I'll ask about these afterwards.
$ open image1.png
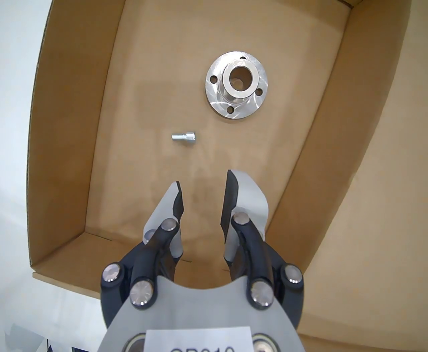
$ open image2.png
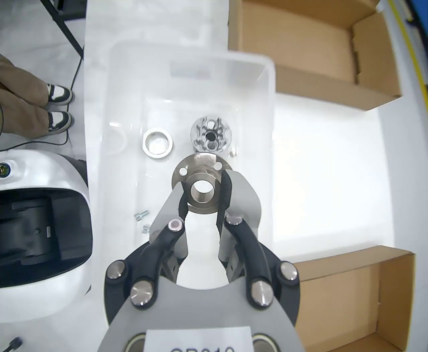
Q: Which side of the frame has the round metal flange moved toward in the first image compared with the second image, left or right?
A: right
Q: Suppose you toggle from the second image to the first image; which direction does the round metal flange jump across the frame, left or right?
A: right
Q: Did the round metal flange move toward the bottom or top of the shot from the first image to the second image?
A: bottom
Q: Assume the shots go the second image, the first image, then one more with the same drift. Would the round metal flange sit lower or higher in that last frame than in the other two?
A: higher
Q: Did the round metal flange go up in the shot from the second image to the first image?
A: yes
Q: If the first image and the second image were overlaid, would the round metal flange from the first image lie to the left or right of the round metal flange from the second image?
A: right
